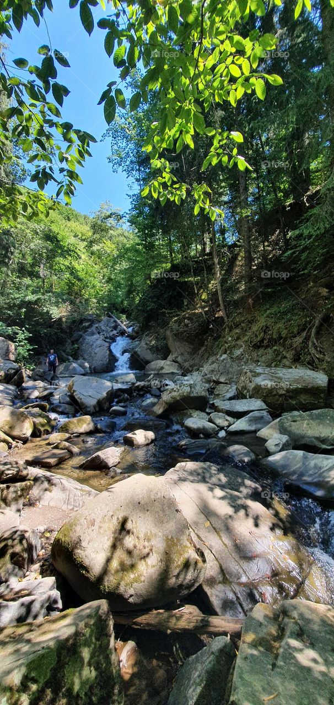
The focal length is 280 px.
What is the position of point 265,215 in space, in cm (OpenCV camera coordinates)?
(465, -644, 1302)

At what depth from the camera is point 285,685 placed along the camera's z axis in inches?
52.0

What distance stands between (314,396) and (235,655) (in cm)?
561

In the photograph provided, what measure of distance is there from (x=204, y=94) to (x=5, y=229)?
16568 millimetres

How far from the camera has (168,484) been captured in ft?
12.4

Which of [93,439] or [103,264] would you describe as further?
[103,264]

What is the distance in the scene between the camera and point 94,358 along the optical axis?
16875mm

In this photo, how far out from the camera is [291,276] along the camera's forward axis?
10289mm

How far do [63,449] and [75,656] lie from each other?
5.09 meters

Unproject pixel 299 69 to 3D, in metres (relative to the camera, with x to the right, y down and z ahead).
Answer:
(3.79, -8.11, 7.93)

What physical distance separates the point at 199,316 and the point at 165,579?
479 inches

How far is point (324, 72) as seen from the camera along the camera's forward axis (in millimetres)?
6125

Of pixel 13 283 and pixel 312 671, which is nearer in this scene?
pixel 312 671

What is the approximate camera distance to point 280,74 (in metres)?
8.55

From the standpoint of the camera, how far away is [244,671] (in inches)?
54.3

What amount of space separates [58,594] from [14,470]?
90.1 inches

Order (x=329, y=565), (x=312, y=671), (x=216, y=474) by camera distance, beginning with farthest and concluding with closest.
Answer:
(x=216, y=474) > (x=329, y=565) > (x=312, y=671)

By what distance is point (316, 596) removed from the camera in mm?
2662

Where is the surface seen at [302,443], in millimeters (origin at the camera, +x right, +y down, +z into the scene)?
(2587, 1727, 5277)

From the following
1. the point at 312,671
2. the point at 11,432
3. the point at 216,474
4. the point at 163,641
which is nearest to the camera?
the point at 312,671

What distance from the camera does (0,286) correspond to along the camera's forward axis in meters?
16.4

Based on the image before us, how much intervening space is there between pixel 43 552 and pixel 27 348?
13.8 m

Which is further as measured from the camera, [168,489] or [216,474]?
[216,474]
